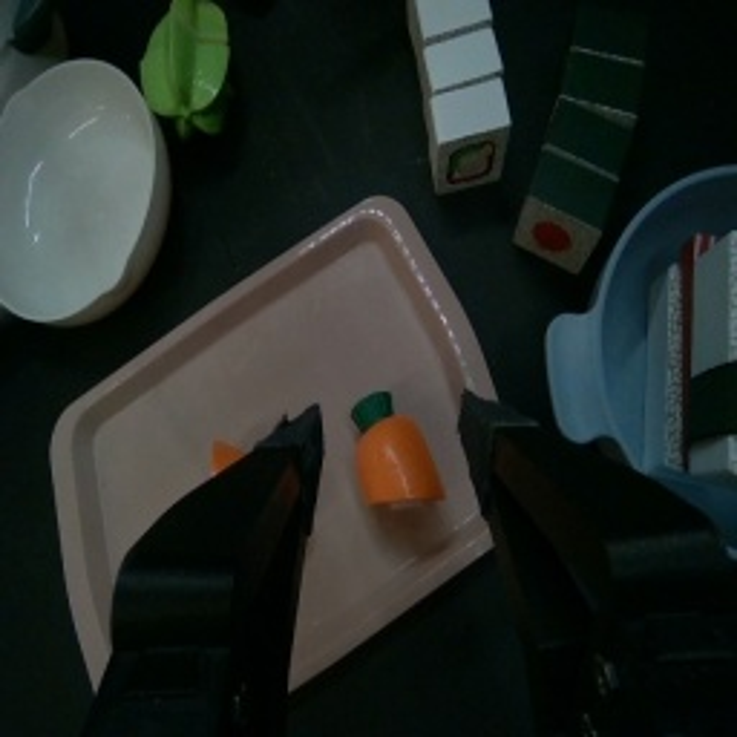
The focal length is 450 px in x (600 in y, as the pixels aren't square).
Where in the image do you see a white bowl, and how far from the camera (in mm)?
(76, 188), 271 mm

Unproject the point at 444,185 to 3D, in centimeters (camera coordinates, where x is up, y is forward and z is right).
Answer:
(7.6, 24.9, 4.2)

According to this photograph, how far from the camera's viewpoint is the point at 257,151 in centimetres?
27.7

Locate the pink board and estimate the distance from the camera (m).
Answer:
(174, 436), 0.243 m

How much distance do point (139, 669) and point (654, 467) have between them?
208 mm

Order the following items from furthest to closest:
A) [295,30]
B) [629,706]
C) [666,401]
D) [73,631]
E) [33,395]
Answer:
[295,30] > [33,395] > [73,631] > [666,401] > [629,706]

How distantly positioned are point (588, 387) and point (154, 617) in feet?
0.531

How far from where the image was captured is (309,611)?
0.710 ft

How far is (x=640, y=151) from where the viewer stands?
248 millimetres

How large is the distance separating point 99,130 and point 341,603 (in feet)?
0.821

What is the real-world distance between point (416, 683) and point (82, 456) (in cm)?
19.3

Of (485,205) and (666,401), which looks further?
(485,205)

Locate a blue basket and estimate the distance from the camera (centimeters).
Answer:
(617, 361), 21.7 centimeters

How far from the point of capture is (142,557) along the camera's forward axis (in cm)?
7.4

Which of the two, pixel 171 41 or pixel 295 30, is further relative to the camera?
pixel 295 30

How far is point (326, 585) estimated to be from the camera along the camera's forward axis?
21.8 cm

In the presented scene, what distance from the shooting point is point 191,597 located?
71 millimetres

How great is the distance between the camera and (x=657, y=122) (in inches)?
9.84

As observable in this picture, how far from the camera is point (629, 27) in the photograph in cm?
22.4

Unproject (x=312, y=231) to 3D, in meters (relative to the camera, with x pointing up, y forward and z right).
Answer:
(0.060, 0.260, -0.032)
